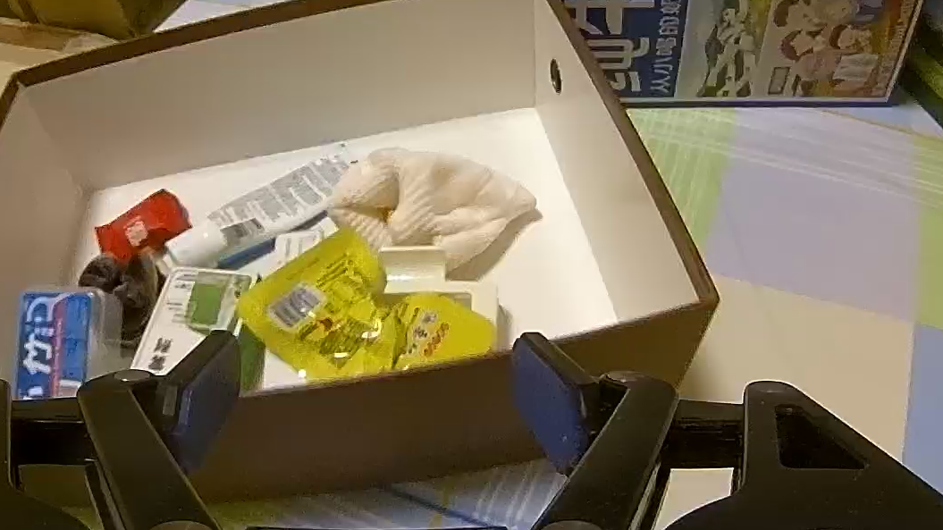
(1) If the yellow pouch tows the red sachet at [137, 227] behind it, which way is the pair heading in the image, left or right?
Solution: Right.
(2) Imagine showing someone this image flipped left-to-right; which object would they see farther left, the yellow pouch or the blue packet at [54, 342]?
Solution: The yellow pouch.
